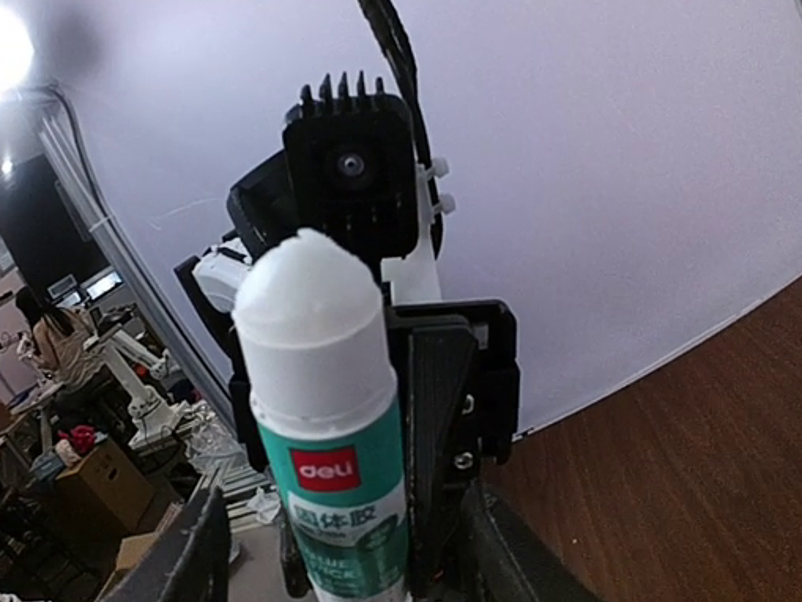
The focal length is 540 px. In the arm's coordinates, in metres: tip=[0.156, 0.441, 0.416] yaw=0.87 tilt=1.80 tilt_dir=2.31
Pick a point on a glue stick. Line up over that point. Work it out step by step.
Glue stick: at (309, 322)
Where the gripper would land: (383, 562)
Offset right in the picture: about 0.019 m (measured parallel to the ground, though from here the point appears left of the landing spot)
Offset up in the picture: about -0.016 m (measured parallel to the ground, though from here the point appears above the landing spot)
Picture right, in the arm's axes = (cos(yaw), sin(yaw)) = (cos(0.87), sin(0.87)) = (0.645, 0.764)
Picture up, in the arm's axes = (-sin(yaw), cos(yaw)) = (-0.764, 0.645)
Move = offset right * picture right + offset up * picture up = 0.019 * (0.645, 0.764) + (-0.016) * (-0.764, 0.645) = (0.024, 0.004) m
New position = tip + move = (0.156, 0.441) + (0.024, 0.004) = (0.180, 0.445) m
Distance to move = sqrt(0.024^2 + 0.004^2) = 0.024 m
Lined up already (within 0.02 m)? 0.024 >= 0.02, so no
